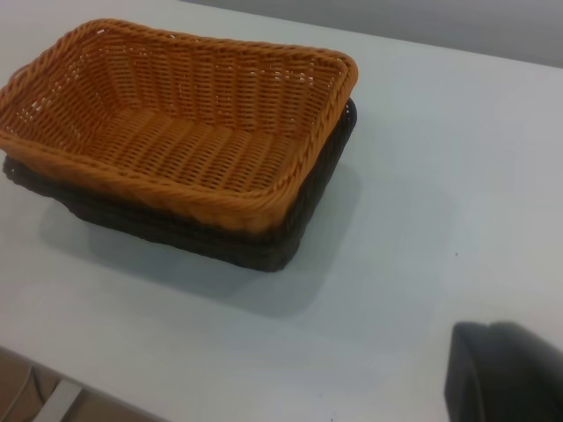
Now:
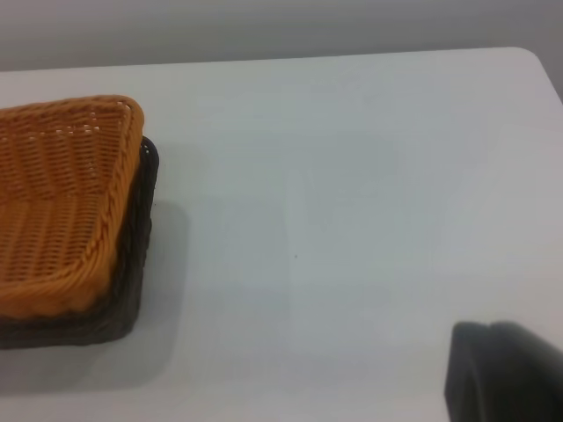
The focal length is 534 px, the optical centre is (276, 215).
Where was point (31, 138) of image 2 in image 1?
[252, 73]
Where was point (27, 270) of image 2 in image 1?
[217, 185]
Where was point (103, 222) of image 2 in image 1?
[298, 162]
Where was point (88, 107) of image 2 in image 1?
[310, 57]
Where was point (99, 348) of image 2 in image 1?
[253, 273]
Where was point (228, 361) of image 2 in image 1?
[362, 327]
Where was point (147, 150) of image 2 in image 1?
[347, 110]
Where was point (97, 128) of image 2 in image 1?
[311, 79]
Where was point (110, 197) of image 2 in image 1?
[310, 141]
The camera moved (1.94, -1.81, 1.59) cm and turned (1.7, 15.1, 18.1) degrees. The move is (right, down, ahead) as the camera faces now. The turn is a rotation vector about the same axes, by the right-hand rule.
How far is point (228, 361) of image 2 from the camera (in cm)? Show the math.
In image 1: (362, 327)
Lens distortion: small
With the camera's turn undone = (362, 327) rotated by (-1.7, -15.1, -18.1) degrees = (256, 332)
Parallax in y = 332 − 361 = -29 px
Pixels from centre = 332 − 215 = 117 px
Depth = (focal length × move down − pixels from centre × move ahead) / parallax = (534 × (-1.81) − 117 × 1.59) / (-29) = (-966.54 − 186.03) / (-29) = -1152.57 / (-29) = 39.7 cm
